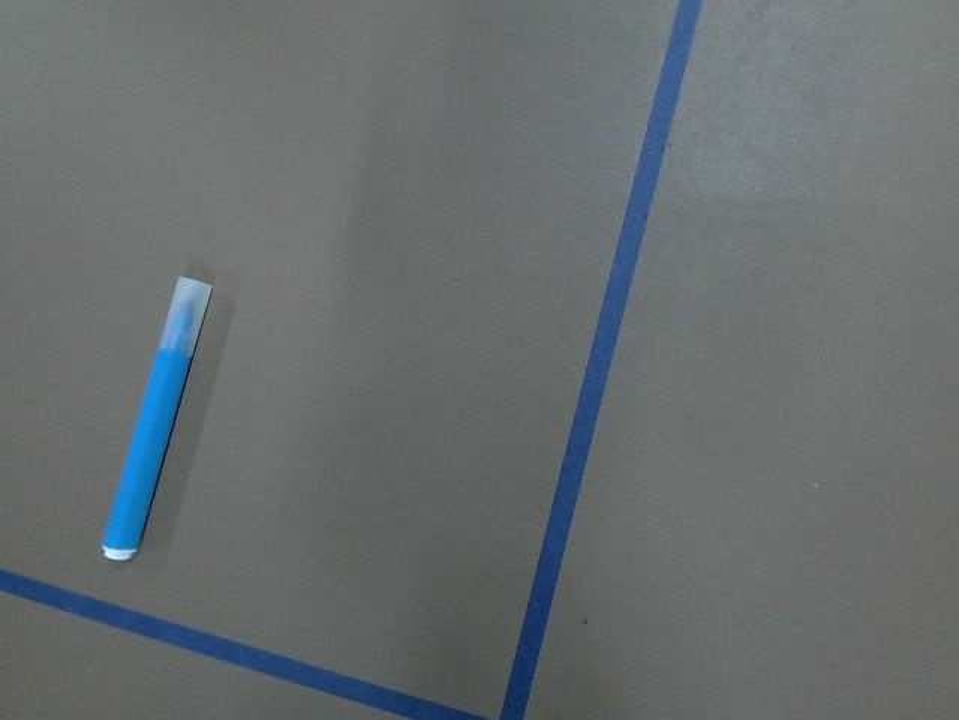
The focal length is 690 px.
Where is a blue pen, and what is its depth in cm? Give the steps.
Position in the image: (191, 296)
Edges: (116, 559), (195, 280)
Span in the image = √((195 - 116)² + (559 - 280)²) = 290 px
Real span ≈ 13.2 cm
Depth = focal length × real span / span in the image = 690 × 13.2 / 290 = 31.4 cm
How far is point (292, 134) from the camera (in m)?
0.33
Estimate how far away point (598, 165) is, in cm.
31.5
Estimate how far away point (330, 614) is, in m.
0.31
